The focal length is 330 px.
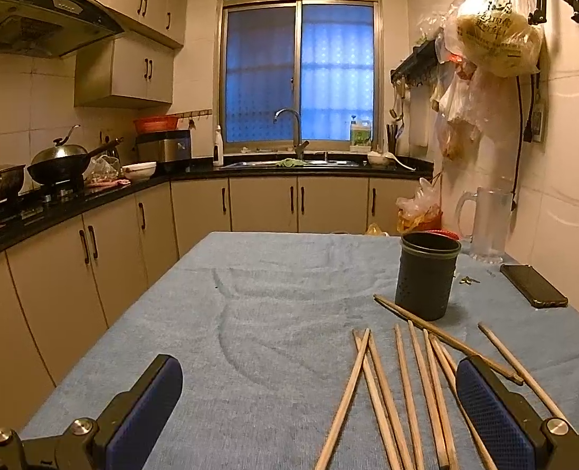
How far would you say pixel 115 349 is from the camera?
1.057 ft

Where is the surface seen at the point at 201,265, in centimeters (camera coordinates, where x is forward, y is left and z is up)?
(57.5, 16.0, -5.3)

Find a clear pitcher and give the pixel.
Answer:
[489, 225]

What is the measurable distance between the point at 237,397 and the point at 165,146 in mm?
1631

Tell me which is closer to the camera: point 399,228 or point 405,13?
point 399,228

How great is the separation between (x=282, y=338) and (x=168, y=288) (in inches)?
8.89

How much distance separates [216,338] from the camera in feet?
1.163

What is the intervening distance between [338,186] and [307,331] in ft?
4.384

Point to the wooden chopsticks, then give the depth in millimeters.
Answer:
(408, 404), 243 millimeters

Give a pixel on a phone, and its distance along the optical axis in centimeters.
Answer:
(533, 286), 44.6 centimeters

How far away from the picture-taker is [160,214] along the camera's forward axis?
1.636 m

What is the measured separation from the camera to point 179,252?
72.91 inches

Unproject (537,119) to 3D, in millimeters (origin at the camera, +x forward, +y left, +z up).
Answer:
(608, -617, 316)

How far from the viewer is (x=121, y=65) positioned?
4.747 feet

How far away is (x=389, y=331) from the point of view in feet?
1.204

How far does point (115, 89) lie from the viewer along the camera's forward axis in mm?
1453

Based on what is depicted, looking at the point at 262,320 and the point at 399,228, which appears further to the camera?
the point at 399,228

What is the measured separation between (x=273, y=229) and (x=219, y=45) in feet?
4.798

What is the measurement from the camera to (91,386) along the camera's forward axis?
260 mm

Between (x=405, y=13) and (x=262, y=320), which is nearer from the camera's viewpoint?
(x=262, y=320)

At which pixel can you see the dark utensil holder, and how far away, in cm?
(425, 277), 37.1 cm
